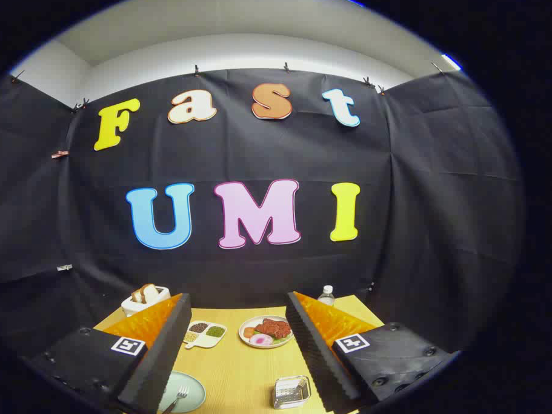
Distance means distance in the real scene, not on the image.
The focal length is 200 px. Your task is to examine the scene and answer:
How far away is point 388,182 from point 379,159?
15.7 cm

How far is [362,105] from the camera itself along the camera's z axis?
989mm

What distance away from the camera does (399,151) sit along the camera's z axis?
993mm

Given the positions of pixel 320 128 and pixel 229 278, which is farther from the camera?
pixel 320 128

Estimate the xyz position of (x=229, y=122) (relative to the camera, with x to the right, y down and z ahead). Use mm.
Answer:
(-202, -461, 844)

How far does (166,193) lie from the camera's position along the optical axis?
788 millimetres

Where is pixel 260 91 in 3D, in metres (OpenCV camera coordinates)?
(-0.050, -0.691, 0.873)

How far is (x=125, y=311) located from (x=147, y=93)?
1.22m

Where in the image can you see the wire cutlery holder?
(292, 392)

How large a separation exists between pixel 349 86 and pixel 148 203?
4.554ft

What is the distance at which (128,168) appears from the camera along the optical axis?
0.74 meters

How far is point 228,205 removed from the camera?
84.3 centimetres

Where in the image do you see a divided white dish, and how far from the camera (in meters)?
(205,334), 0.549 meters

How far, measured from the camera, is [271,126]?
2.896ft

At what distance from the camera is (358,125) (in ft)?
3.21

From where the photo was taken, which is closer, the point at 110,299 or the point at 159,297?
the point at 159,297

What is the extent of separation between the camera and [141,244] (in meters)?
0.77

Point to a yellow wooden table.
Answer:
[242,380]

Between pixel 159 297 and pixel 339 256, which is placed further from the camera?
pixel 339 256

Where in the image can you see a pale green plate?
(186, 394)

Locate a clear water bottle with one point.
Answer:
(325, 296)

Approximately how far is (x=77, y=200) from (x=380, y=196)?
5.531 feet
